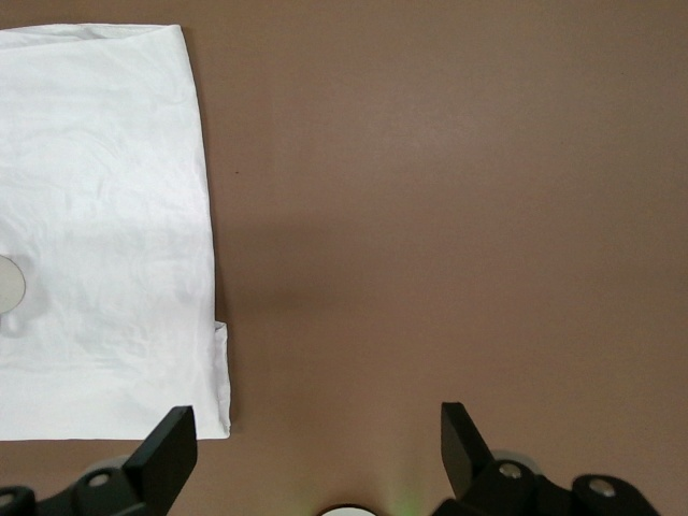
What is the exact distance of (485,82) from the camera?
55.3 centimetres

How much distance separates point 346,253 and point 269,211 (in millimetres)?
126

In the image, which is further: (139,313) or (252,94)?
(139,313)

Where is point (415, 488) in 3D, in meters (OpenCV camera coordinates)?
(0.111, 0.371, 0.670)

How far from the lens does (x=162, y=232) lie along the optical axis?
1.955 feet

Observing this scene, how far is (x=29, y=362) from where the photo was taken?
0.619 metres

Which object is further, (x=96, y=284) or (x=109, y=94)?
(x=96, y=284)

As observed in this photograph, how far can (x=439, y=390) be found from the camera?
637 millimetres

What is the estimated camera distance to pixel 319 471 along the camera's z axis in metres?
0.669

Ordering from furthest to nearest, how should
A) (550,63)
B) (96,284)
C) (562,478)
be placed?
(562,478), (96,284), (550,63)

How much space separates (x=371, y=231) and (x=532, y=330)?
283mm

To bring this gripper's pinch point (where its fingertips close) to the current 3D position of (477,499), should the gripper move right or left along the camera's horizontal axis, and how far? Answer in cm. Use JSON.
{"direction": "right", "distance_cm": 4.0}

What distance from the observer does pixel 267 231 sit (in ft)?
1.967

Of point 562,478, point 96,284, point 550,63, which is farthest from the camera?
point 562,478

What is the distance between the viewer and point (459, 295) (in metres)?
0.609

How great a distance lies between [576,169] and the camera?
0.572 m

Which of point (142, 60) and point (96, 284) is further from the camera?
point (96, 284)

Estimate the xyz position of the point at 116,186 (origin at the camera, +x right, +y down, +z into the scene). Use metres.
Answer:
(-0.327, -0.104, 0.586)

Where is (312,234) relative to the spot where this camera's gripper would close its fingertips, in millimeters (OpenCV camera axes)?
(-39, -95, 435)

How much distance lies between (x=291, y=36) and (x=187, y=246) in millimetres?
323

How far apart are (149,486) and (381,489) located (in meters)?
0.648

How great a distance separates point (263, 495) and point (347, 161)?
0.551 meters

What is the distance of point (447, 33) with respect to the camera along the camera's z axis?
54.3cm

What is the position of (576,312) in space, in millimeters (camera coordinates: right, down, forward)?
(339, 78, 609)

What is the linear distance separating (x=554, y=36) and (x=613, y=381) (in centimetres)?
50.4

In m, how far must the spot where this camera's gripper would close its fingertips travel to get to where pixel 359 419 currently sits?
0.523

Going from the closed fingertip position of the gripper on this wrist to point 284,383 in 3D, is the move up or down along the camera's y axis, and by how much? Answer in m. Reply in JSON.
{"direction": "down", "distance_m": 0.131}
